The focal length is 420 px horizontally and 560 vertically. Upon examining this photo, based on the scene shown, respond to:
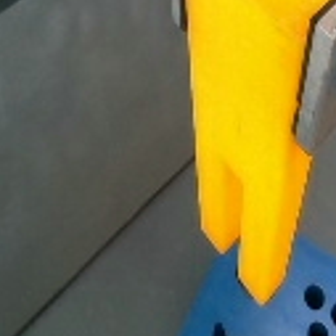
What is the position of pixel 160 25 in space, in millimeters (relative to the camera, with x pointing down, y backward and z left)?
(-124, -479, 8)

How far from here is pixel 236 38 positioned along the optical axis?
0.13 meters

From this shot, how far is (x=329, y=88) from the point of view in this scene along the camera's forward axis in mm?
104

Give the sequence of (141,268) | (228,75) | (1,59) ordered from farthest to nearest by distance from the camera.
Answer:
(141,268)
(1,59)
(228,75)

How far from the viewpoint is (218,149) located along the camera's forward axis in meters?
0.19

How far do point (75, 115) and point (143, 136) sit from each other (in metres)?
0.08

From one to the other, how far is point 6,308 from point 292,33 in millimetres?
402

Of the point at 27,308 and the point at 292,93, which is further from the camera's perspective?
the point at 27,308

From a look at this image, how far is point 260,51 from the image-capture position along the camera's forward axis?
126 mm

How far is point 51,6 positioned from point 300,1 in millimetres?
365

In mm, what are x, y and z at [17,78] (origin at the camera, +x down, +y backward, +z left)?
(-67, -426, 146)

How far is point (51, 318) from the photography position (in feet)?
1.48

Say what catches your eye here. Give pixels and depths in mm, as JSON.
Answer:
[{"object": "yellow-orange double-square peg", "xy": [247, 96], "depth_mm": 144}]

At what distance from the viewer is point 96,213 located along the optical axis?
466 millimetres

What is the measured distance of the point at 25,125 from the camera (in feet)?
1.42

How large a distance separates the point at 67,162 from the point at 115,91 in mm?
76

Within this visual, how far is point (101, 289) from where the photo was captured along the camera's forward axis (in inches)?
17.99

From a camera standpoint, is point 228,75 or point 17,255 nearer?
point 228,75
